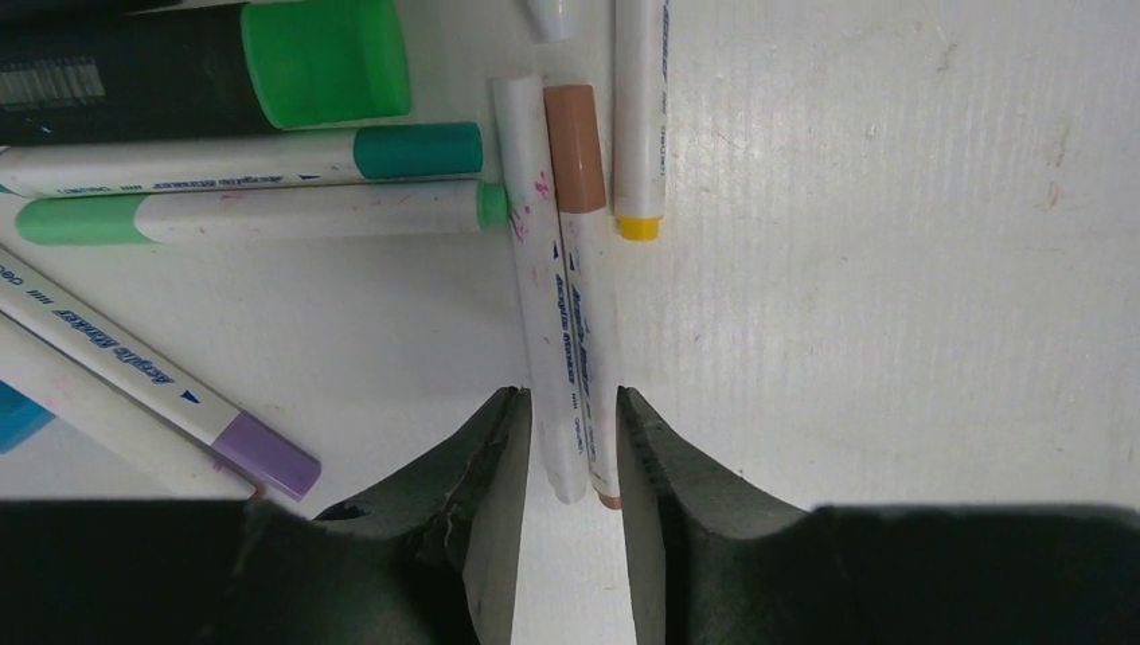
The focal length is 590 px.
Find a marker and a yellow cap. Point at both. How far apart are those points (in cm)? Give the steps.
Marker: at (36, 303), depth ≈ 15.2 cm
Yellow cap: at (639, 229), depth ≈ 15.1 cm
Difference in the image plane ≈ 16.0 cm
Depth difference = 15.2 - 15.1 = 0.1 cm
Total distance = √(difference in the image plane² + depth difference²) = √(16.0² + 0.1²) = 16.0 cm
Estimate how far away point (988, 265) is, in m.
0.169
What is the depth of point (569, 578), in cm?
20.1
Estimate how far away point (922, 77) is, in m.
0.150
